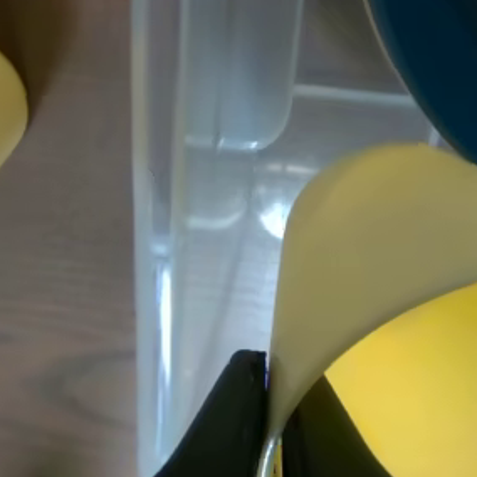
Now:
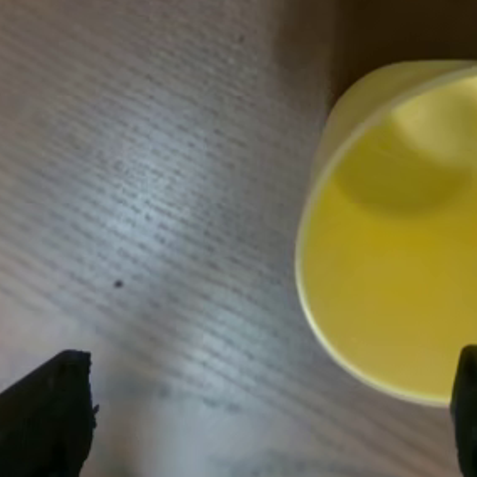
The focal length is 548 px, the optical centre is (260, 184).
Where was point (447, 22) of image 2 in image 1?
out of view
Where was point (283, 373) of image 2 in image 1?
[23, 299]
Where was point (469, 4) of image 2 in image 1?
out of view
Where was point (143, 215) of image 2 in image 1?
out of view
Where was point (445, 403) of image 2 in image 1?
on the gripper
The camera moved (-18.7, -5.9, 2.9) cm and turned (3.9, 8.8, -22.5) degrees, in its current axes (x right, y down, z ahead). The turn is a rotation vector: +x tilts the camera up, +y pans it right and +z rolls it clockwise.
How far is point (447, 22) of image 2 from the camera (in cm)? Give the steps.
Match in image 1: out of view, so can't triangulate
Depth by eye ≈ 17.5 cm
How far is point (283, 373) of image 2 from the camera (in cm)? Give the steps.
Match in image 1: (23, 299)
Lens distortion: small
With the camera's turn undone = (23, 299) rotated by (-3.9, -8.8, 22.5) degrees = (-124, 222)
Shift in x = -124 - 283 = -407 px
Pixels from centre = -124 - 260 = -384 px
Depth = (focal length · move right - pixels from centre · move ahead) / shift = (548 · (-18.7) - (-384) · 2.9) / (-407) = (-10247.6 - (-1113.6)) / (-407) = -9134 / (-407) = 22.4 cm
